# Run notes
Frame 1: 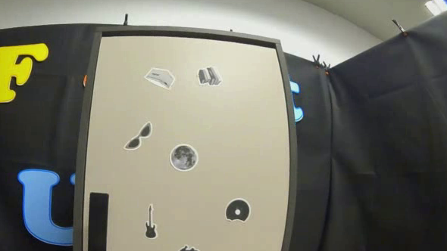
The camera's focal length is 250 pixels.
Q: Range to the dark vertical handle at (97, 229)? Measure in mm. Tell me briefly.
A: Depth: 323 millimeters.
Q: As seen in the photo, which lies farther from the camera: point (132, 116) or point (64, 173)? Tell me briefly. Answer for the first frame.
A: Point (64, 173), by depth.
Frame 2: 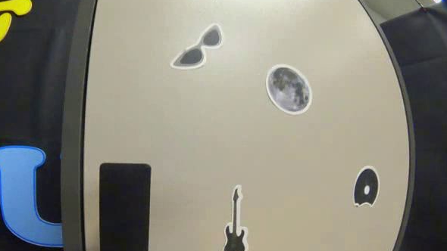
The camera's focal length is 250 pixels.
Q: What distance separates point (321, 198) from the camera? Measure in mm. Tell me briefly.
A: 204 millimeters, roughly.
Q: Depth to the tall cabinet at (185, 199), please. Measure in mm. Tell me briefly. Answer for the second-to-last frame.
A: Depth: 378 millimeters.
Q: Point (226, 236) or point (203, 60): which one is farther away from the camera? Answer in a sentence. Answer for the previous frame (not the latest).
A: Point (203, 60) is further away.
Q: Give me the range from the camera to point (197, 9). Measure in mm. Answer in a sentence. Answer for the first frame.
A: The camera is 1348 millimeters from point (197, 9).
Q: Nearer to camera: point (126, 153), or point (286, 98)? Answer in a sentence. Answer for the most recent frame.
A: The closer one is point (126, 153).
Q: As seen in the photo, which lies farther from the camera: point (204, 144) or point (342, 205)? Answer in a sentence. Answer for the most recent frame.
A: It would be point (342, 205).
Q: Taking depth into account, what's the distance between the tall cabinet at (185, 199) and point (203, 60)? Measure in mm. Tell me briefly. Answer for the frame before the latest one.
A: approx 288 millimeters
